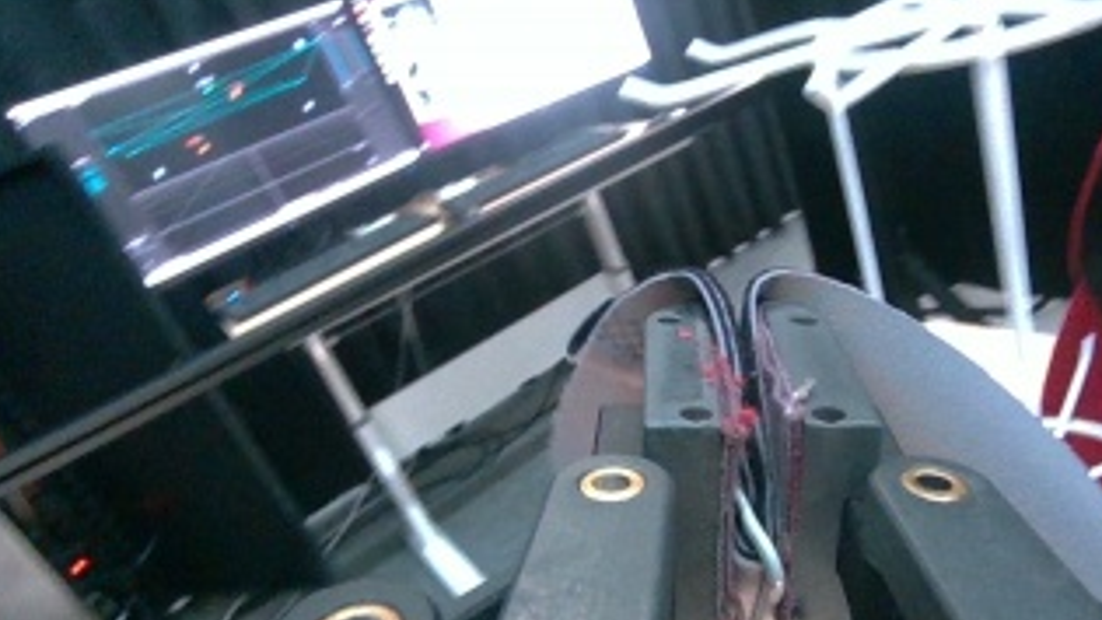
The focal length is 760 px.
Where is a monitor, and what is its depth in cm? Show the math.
Pixel: (232, 134)
Opposite edges: (89, 195), (369, 59)
Apparent size = √((369 − 89)² + (195 − 59)²) = 311 px
True size ≈ 57.5 cm
Depth = focal length × true size ÷ apparent size = 760 × 57.5 ÷ 311 = 140.5 cm
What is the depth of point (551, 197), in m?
1.273
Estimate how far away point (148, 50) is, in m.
1.722
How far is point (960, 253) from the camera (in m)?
1.742
